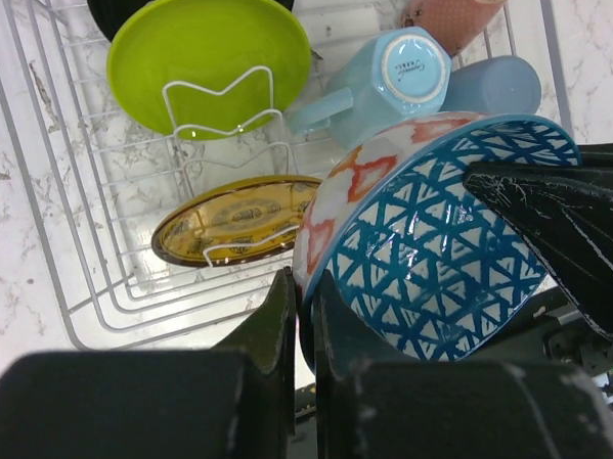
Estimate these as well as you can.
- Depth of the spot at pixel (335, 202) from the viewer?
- 0.125 m.
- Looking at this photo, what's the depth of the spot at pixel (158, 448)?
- 0.030 m.
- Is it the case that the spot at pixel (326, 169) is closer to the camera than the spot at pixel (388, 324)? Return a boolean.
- False
